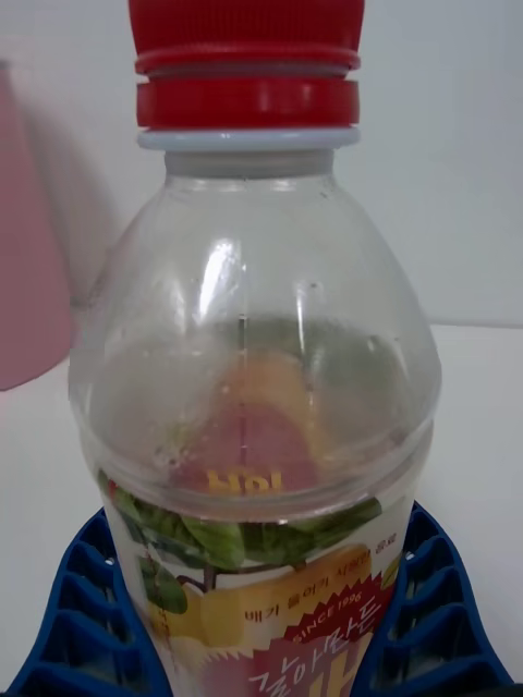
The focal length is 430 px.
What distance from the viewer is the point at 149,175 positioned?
0.378 meters

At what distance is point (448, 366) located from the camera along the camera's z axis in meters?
0.348

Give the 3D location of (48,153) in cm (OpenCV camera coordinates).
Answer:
(-18.6, -17.8, 37.8)

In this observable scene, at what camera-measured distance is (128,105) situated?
1.147ft

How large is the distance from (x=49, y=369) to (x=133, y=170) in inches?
7.41

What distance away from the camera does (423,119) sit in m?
0.327

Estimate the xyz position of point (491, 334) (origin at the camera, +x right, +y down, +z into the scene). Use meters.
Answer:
(0.214, -0.015, 0.388)

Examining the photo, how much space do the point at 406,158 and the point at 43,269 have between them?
306 mm

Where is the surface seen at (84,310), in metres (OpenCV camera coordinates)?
(-0.180, -0.043, 0.445)

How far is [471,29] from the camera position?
0.294 meters

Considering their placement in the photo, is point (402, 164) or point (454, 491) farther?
point (402, 164)

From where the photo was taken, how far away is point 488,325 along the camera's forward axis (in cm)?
40.6

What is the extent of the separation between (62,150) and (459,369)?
0.388 meters

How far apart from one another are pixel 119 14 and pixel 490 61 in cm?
27.5

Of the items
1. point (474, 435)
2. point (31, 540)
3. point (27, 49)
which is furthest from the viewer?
point (27, 49)

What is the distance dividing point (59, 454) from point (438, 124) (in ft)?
1.197

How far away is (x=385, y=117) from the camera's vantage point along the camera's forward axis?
0.330 metres

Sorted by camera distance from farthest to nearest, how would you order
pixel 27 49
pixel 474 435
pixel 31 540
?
pixel 27 49, pixel 474 435, pixel 31 540

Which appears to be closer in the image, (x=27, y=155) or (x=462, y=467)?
(x=462, y=467)

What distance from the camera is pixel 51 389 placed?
1.093ft

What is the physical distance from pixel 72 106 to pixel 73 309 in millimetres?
190

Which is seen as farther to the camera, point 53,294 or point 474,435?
point 53,294

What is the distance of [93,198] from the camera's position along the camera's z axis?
0.395 meters
